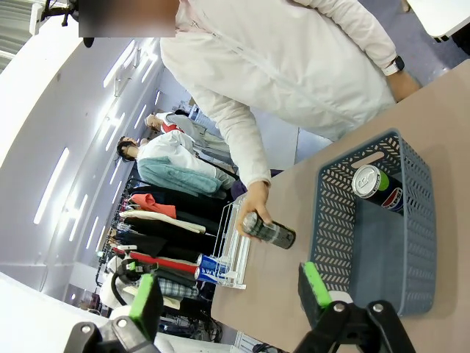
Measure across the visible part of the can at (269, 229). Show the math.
Real size ~ 5.2 cm
Edges: (264, 240), (273, 222)
Size in pixels = sqrt((273 - 264)**2 + (240 - 222)**2) = 20 px
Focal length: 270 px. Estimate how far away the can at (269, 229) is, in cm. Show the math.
Distance = focal length * real size / size in pixels = 270 * 5.2 / 20 = 70.2 cm
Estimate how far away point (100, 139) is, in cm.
413.1
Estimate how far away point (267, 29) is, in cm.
50.1
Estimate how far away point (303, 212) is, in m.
0.770
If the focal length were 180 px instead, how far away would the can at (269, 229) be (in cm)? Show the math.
Distance = focal length * real size / size in pixels = 180 * 5.2 / 20 = 46.8 cm
